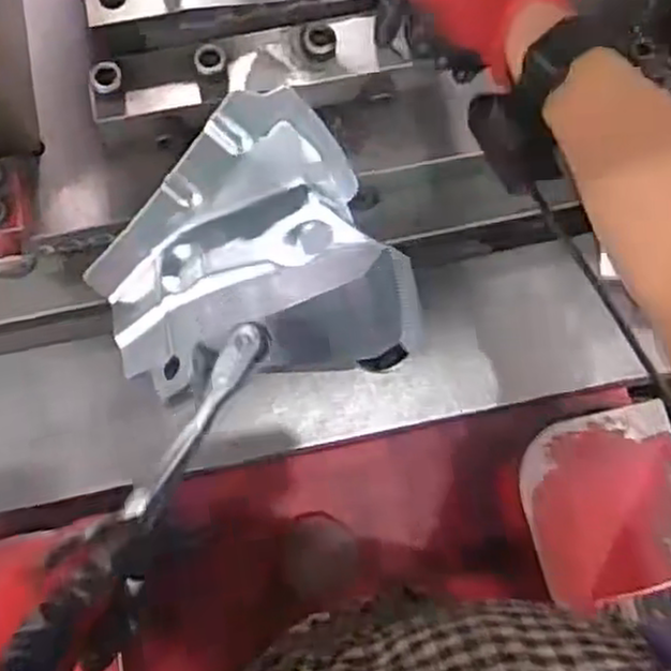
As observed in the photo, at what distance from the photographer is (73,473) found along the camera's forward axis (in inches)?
23.06

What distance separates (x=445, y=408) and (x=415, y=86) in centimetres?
24.1

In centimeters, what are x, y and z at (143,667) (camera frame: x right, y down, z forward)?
(-14.4, 24.6, 60.1)

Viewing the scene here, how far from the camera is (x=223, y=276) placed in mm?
519

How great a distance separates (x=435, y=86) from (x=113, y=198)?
0.833ft

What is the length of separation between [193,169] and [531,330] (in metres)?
0.284

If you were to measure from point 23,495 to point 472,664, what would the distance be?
401 millimetres

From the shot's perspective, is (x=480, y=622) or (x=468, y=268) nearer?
(x=480, y=622)

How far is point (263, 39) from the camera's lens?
552mm

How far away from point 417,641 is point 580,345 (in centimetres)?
35.9

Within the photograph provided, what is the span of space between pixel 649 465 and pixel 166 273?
0.359 m

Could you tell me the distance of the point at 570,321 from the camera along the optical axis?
2.023 feet

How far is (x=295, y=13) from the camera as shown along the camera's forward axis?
0.549 metres

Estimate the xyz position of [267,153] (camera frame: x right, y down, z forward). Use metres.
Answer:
(-0.046, -0.122, 0.523)

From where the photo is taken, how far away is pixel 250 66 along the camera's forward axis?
554 mm

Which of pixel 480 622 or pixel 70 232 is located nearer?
pixel 480 622

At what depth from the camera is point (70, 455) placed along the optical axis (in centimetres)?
58.8

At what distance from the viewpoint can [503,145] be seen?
47.0cm

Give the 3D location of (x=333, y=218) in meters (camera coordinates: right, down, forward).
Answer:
(-0.001, -0.076, 0.507)

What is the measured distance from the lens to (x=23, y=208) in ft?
1.837

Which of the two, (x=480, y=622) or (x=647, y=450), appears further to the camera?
(x=647, y=450)
